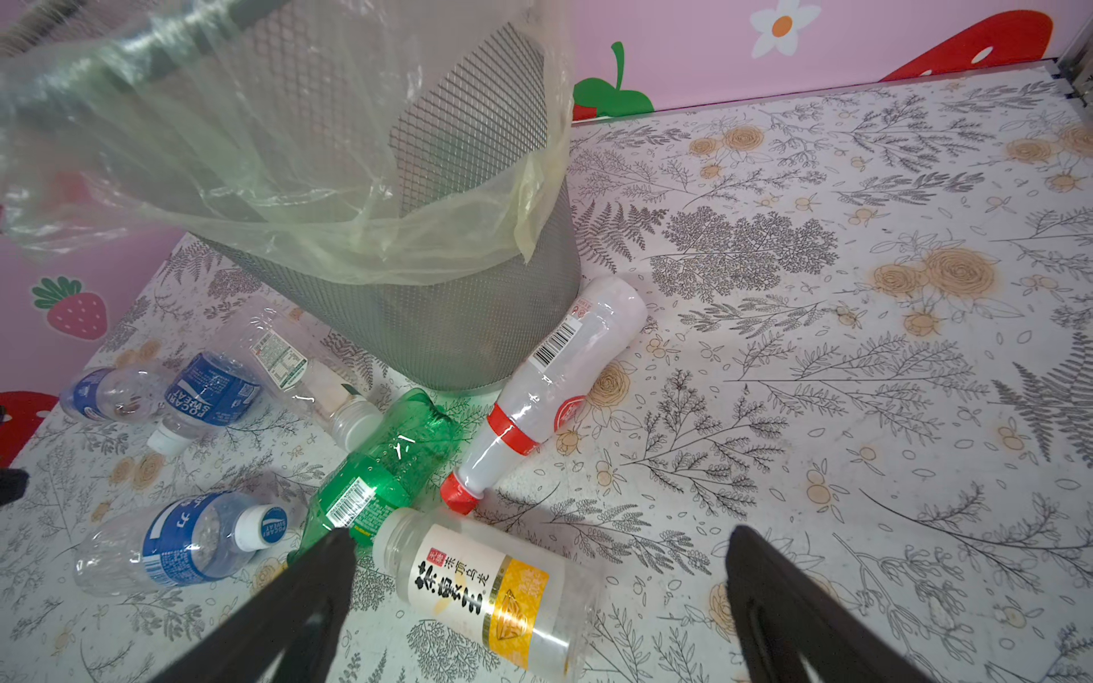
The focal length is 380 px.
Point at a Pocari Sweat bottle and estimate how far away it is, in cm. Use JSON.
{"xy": [191, 542], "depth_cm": 28.8}
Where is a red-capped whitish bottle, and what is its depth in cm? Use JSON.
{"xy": [541, 399], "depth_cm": 28.1}
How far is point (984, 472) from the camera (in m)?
0.235
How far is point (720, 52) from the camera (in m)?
0.440
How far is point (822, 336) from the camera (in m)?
0.297
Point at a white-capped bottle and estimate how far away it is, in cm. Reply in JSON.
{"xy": [514, 596], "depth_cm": 21.7}
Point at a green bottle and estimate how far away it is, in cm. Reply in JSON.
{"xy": [377, 482], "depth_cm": 27.7}
